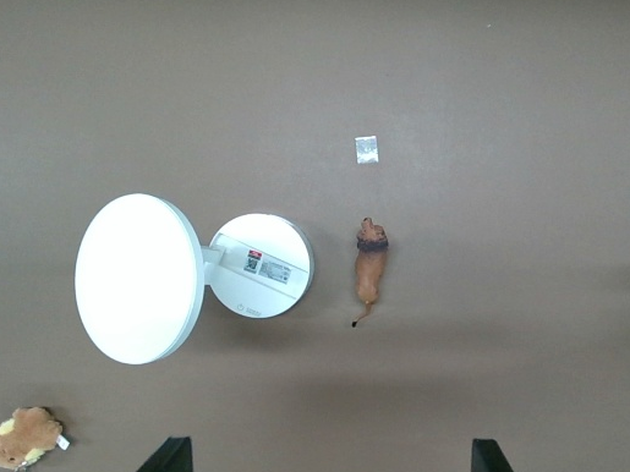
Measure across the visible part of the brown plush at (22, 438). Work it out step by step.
Real size ~ 5.8 cm
Endpoints: (7, 420), (38, 458)
Size in pixels = sqrt((38 - 7)**2 + (458 - 420)**2) = 49 px
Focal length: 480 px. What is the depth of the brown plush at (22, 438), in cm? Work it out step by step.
Depth = focal length * real size / size in pixels = 480 * 5.8 / 49 = 56.8 cm
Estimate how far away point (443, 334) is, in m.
0.559
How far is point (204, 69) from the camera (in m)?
0.539
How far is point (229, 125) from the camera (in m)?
0.544
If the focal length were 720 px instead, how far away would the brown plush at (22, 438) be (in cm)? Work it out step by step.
Depth = focal length * real size / size in pixels = 720 * 5.8 / 49 = 85.2 cm
